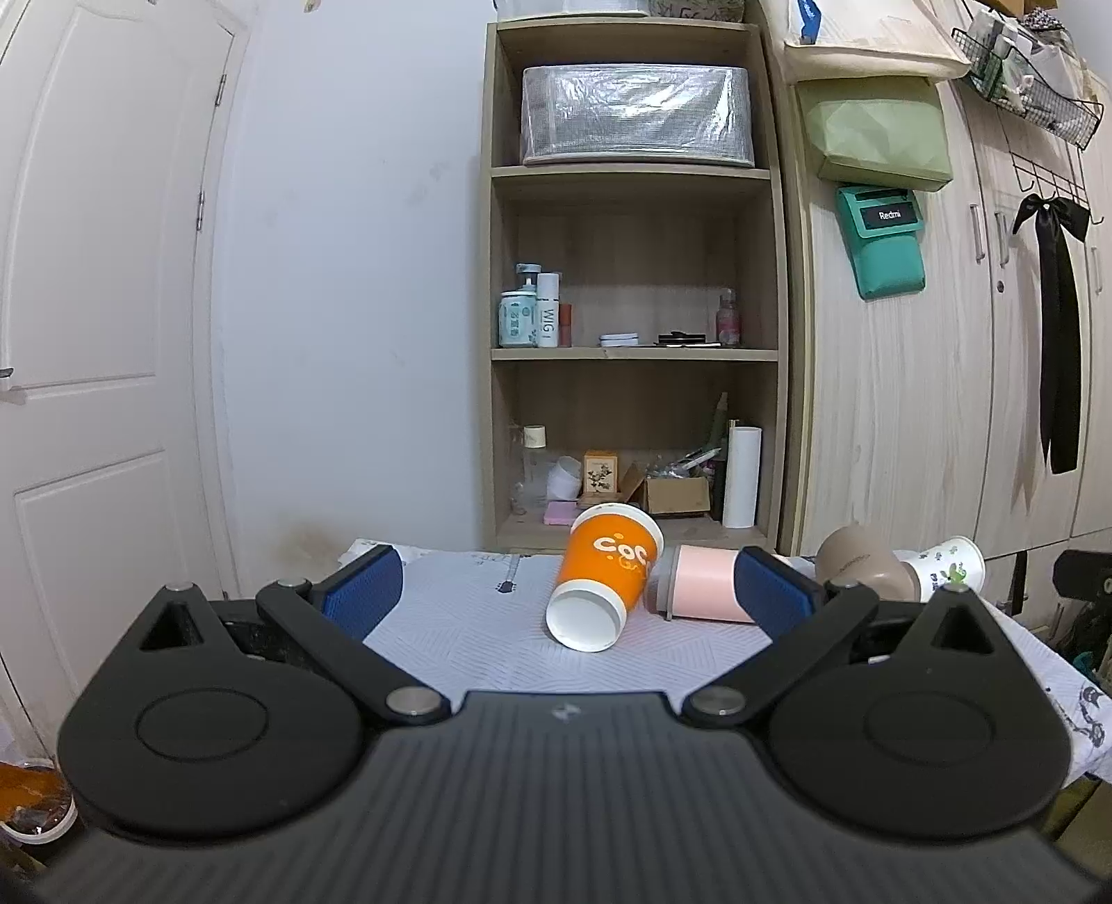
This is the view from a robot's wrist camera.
1. Is the horizontal gap from the paper roll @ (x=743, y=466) to the left edge bigger than half the image width?
yes
2. If I poke the paper roll on its left side, will it slide toward the centre of the photo?
no
3. Would a stick that only spans the distance from the camera to the paper roll be long enough to touch the orange paper cup from the camera?
yes
